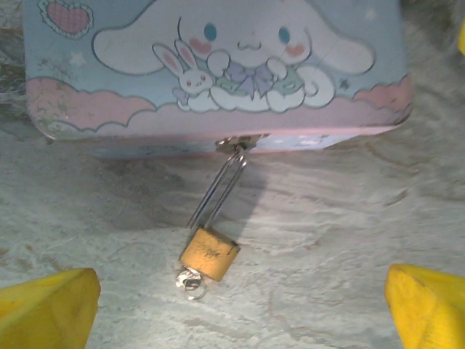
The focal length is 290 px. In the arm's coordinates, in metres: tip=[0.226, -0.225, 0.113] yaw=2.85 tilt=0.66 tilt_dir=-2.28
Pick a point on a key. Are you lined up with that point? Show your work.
Key: at (190, 284)
Where the gripper would land if lowered straight down: (195, 250)
Gap right in the picture: about 0.000 m
Gap up in the picture: about -0.023 m
Picture right, in the arm's axes = (cos(yaw), sin(yaw)) = (cos(2.85), sin(2.85)) = (-0.958, 0.287)
Picture up, in the arm's axes = (-sin(yaw), cos(yaw)) = (-0.287, -0.958)
Move = gap right * picture right + gap up * picture up = 0.000 * (-0.958, 0.287) + (-0.023) * (-0.287, -0.958) = (0.007, 0.022) m
Goal = tip + move = (0.226, -0.225) + (0.007, 0.022) = (0.233, -0.203) m
Distance to move = sqrt(0.007^2 + 0.022^2) = 0.023 m
Lined up (within 0.02 m)? 0.023 >= 0.02, so no
